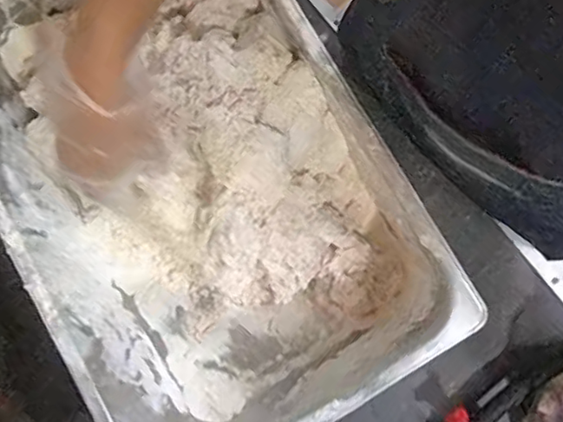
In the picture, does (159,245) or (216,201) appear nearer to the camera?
(216,201)

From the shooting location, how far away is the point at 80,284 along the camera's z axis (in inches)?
23.33

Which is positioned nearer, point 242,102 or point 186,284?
point 242,102

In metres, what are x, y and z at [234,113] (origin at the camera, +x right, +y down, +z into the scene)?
(-0.044, -0.094, 0.571)

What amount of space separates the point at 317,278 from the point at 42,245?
267mm

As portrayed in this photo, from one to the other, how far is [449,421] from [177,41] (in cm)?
48.1

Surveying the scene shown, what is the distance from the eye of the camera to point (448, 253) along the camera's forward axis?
0.511 m

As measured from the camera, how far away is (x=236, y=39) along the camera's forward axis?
0.607 m

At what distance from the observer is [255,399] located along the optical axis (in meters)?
0.663

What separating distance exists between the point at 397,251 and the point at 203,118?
242mm

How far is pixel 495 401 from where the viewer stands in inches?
24.27

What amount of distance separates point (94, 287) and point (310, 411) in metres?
0.240

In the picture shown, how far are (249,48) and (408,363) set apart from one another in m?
0.323

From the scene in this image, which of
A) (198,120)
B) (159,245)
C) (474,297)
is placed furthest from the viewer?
(159,245)

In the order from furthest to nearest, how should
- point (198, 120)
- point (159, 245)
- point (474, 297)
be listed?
point (159, 245)
point (198, 120)
point (474, 297)

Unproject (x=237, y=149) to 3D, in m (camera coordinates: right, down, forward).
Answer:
(-0.041, -0.060, 0.572)

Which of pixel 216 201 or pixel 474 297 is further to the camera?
pixel 216 201

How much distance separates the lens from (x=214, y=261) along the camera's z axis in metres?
0.607

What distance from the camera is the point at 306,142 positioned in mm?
596

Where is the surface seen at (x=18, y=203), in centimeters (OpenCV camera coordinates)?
(-23.9, -1.0, 57.9)

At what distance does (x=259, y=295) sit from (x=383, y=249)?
5.51 inches

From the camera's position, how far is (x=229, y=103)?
0.558 metres

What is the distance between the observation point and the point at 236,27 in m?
0.611
